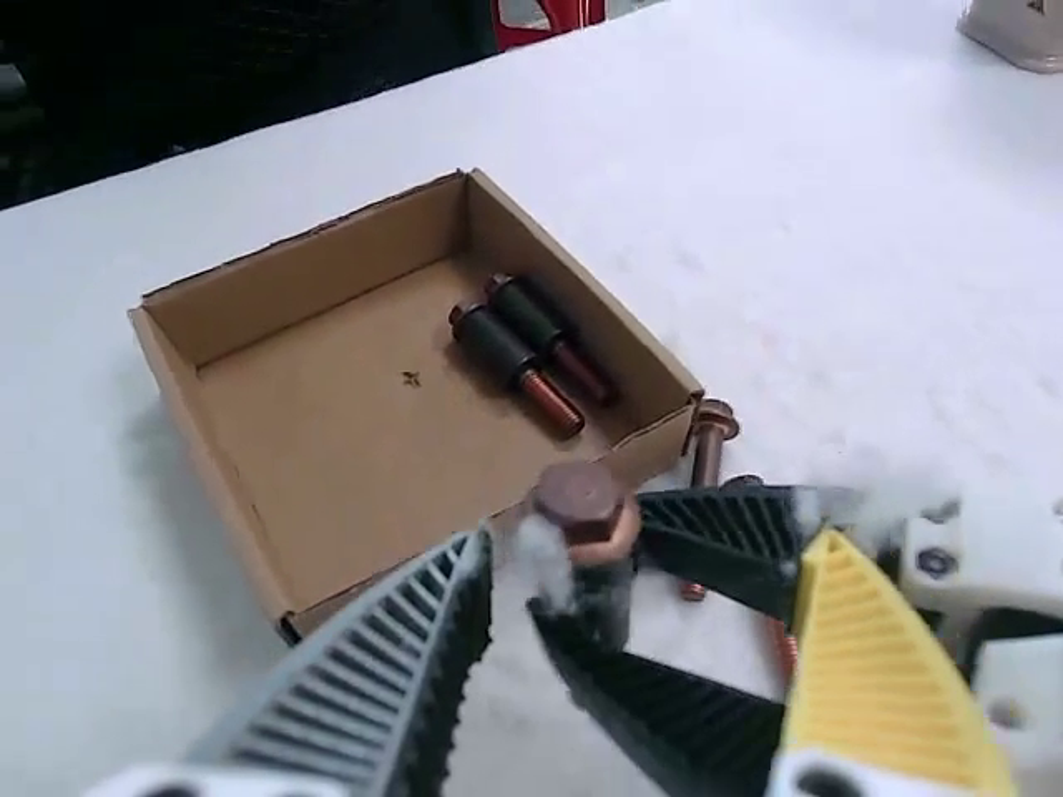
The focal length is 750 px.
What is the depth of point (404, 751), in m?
0.082
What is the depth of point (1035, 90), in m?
0.389
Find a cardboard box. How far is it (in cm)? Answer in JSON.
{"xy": [349, 440], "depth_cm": 29.2}
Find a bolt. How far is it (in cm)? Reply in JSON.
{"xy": [477, 331], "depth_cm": 30.5}
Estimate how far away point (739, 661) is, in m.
0.238
